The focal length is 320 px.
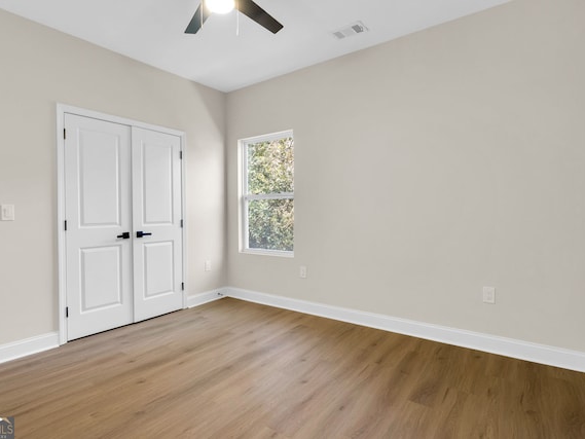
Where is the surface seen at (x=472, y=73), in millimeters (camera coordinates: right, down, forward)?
(1526, -1244, 2825)

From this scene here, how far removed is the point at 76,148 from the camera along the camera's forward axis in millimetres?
2950

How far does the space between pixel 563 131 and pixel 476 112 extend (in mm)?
609

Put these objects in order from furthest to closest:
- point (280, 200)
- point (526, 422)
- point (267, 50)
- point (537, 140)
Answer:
point (280, 200)
point (267, 50)
point (537, 140)
point (526, 422)

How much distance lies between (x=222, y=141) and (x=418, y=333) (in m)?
3.35

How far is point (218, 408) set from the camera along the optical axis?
6.31ft

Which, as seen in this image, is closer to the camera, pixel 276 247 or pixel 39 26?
pixel 39 26

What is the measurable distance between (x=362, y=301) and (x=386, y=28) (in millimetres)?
2643

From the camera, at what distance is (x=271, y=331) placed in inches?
126

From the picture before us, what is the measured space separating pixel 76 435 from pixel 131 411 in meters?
0.29

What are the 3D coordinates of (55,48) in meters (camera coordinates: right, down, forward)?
(-2.14, -1.54, 2.80)

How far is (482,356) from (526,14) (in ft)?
8.95

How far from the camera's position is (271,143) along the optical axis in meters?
4.22

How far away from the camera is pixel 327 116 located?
3.61m

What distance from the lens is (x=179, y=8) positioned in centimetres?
257

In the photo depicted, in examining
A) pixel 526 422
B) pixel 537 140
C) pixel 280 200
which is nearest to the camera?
pixel 526 422

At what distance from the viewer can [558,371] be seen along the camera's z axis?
7.99 ft

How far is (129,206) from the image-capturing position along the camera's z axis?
11.0 feet

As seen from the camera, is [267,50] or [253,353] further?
[267,50]

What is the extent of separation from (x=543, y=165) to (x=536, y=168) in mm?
47

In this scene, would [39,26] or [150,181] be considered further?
[150,181]

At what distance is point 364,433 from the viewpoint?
1.74 m

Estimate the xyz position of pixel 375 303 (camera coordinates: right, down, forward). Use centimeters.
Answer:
(84, 86, 333)
